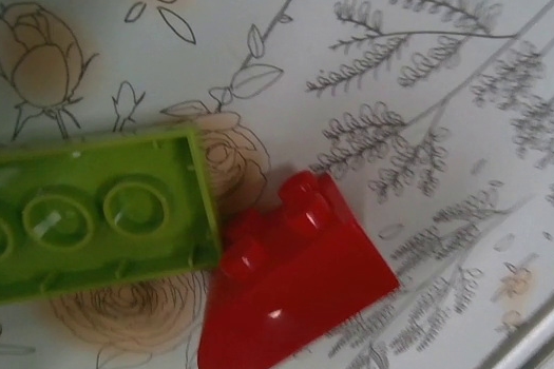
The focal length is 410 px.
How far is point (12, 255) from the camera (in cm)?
8.8
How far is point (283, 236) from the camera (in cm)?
8.4
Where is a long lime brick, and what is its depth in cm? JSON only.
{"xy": [98, 216], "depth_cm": 8.9}
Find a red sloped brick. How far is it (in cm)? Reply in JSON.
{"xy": [294, 279], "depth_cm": 8.1}
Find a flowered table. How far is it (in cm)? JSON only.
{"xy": [500, 116], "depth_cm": 10.6}
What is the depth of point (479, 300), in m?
0.133
